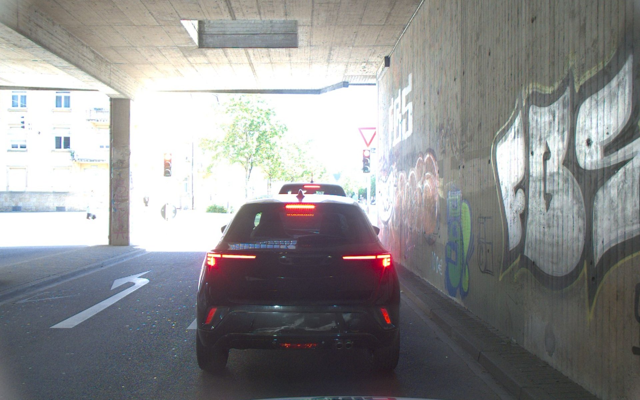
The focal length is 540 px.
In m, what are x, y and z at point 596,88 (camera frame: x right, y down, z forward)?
(2.08, -0.79, 4.13)

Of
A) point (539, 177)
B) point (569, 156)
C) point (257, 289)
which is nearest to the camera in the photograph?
point (257, 289)

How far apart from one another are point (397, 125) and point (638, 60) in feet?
30.1

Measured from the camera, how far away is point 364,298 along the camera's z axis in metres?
4.44

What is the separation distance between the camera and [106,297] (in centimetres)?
814

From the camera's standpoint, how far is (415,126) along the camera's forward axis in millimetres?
10681

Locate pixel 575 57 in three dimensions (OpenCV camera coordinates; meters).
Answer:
(2.06, -1.09, 4.42)

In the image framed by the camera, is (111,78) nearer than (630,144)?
No

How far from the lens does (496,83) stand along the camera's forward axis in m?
6.20

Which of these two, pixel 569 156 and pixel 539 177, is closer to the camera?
pixel 569 156

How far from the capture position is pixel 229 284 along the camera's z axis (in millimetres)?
4306

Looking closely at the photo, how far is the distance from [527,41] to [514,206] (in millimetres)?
1603

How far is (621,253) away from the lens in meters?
3.78

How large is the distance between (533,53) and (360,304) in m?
2.97

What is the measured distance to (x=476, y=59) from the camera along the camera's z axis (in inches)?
273

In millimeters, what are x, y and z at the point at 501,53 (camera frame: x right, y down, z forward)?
(1986, -1536, 6064)

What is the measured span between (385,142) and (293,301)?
34.5 feet

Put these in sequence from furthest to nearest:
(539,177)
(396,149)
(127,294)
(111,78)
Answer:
(111,78)
(396,149)
(127,294)
(539,177)

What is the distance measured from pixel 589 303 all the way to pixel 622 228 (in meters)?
0.75

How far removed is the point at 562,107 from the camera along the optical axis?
4.61 metres

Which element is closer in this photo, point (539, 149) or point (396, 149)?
point (539, 149)

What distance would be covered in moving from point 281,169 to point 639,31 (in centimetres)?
6767

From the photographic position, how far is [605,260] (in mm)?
3989
